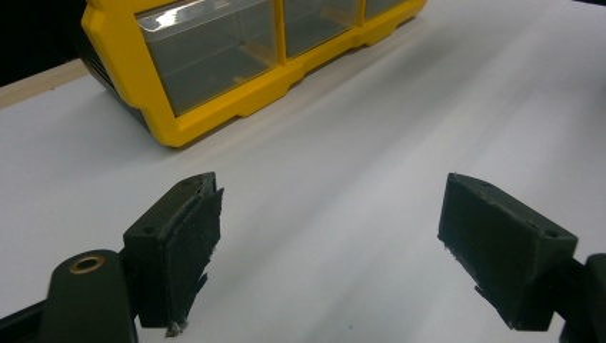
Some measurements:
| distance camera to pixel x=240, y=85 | 11.0 in. |
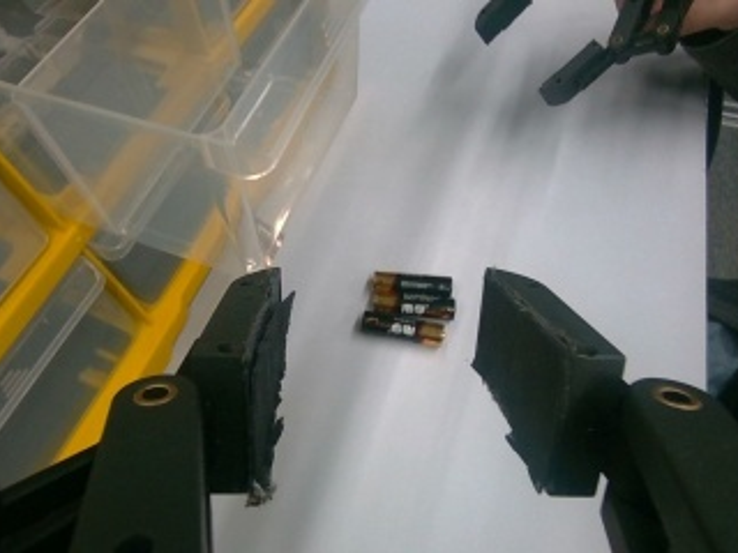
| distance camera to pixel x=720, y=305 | 16.4 in. |
